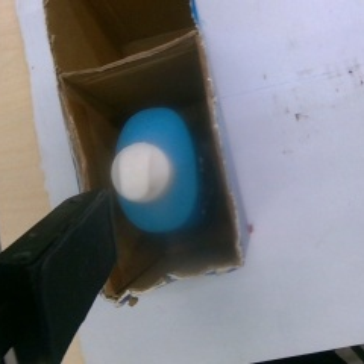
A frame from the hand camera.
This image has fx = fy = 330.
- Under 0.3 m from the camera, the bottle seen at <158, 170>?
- yes
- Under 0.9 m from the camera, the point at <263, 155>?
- yes
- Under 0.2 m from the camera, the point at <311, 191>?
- no
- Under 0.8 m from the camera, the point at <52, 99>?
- yes
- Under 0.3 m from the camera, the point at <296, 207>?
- no
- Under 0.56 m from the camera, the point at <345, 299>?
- yes
